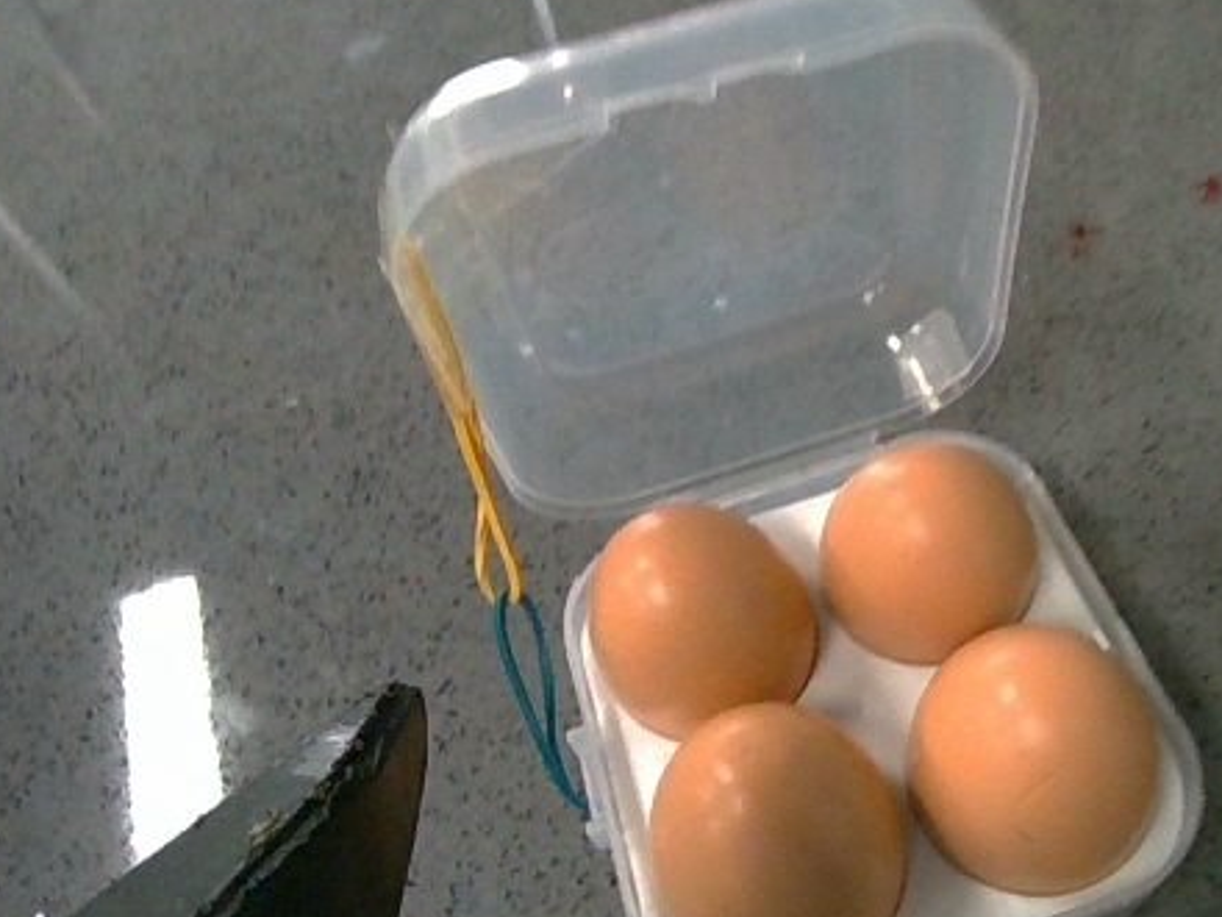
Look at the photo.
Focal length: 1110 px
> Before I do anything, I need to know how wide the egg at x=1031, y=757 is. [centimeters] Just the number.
4.0
